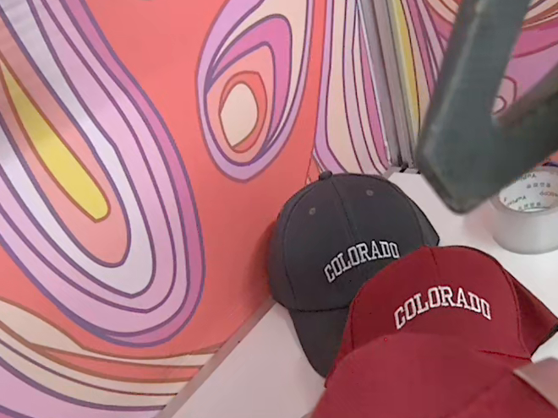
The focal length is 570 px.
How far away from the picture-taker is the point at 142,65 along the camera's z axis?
584 millimetres

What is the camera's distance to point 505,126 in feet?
0.325

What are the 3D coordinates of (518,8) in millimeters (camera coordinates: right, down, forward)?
(40, -30, 95)

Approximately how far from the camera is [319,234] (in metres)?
0.583

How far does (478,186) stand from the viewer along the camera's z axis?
0.098 meters

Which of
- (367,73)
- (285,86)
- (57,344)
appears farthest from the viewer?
(367,73)

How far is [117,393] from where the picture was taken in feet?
1.871

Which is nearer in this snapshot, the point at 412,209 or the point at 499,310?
the point at 499,310

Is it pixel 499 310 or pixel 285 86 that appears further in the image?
pixel 285 86

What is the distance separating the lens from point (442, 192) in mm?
96

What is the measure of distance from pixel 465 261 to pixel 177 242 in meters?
0.300

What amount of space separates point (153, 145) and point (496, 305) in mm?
357

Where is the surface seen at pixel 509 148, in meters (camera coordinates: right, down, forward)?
(0.041, -0.010, 0.099)

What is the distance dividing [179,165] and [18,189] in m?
0.158

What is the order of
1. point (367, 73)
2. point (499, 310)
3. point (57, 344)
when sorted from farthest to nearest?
point (367, 73) > point (57, 344) > point (499, 310)

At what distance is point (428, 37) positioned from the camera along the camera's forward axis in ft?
2.609

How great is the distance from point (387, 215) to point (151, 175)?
23.7cm

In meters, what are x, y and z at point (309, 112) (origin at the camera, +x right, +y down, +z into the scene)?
(0.046, -0.109, 0.753)

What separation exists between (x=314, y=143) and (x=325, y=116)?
0.039 m

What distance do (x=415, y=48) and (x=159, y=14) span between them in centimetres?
37.4

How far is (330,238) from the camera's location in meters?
0.577

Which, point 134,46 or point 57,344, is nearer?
point 57,344

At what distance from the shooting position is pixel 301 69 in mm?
741
